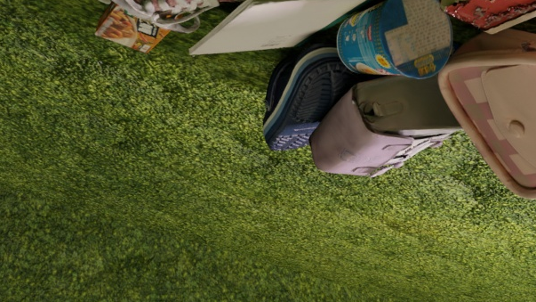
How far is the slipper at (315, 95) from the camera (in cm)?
108.5
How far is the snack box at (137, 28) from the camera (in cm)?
104.8
